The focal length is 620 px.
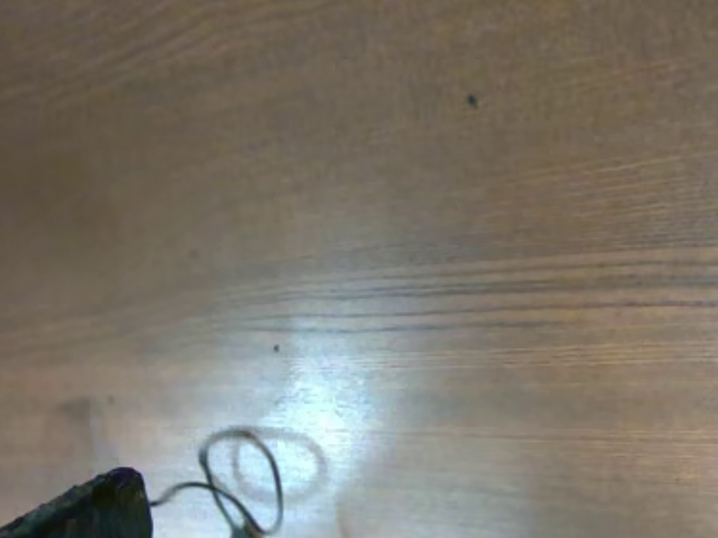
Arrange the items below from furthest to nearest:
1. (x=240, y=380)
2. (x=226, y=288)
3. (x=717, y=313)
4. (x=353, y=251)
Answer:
(x=240, y=380) > (x=226, y=288) > (x=353, y=251) > (x=717, y=313)

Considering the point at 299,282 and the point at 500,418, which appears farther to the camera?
the point at 299,282

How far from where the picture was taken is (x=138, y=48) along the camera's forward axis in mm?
370

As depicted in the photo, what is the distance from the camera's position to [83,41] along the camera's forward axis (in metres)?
0.389

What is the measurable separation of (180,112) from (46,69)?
105 mm

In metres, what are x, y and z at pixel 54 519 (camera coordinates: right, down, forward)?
(-0.036, 0.030, 0.080)

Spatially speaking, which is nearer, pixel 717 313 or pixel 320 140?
pixel 717 313

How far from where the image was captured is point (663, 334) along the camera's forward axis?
0.271m

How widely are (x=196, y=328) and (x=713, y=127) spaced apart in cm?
33.3

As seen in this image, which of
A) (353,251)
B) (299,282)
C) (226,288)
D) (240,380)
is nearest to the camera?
(353,251)

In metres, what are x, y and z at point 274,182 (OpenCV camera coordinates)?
(-0.045, -0.047, 0.355)

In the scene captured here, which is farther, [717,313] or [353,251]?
[353,251]

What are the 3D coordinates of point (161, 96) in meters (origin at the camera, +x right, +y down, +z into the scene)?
(-0.110, -0.098, 0.374)

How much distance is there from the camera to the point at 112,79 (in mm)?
389

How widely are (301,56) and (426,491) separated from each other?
10.32 inches

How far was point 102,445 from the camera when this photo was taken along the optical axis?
21.43 inches

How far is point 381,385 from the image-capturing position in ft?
1.211

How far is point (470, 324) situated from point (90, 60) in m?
0.271

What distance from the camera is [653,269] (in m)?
0.264

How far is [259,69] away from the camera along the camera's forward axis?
334 mm

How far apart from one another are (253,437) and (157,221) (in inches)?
6.28

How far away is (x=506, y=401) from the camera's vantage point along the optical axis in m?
0.329

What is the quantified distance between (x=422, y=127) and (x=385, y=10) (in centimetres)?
5.5
